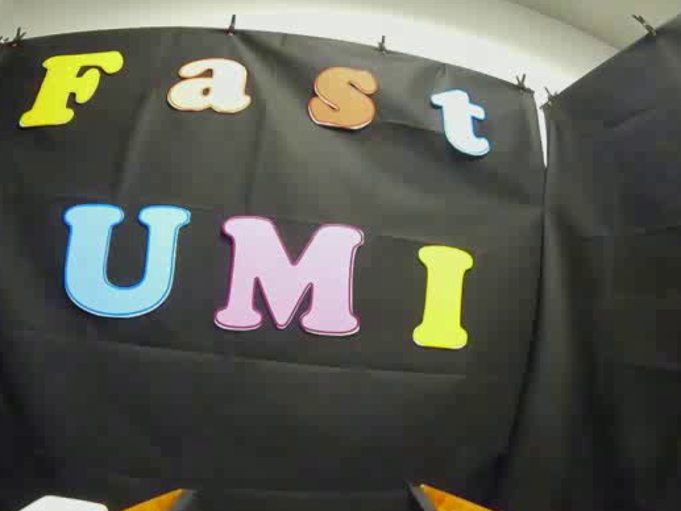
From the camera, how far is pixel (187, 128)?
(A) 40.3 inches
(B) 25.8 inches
A
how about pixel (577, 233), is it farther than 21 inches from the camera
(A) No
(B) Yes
B
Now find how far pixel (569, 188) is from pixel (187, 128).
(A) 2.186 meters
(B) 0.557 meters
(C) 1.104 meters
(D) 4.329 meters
C
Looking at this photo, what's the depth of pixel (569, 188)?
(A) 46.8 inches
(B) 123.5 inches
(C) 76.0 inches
A
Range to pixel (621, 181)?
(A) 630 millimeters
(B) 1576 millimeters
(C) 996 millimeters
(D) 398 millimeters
C
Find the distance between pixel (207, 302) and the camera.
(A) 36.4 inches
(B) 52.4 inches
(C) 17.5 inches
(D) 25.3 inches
A
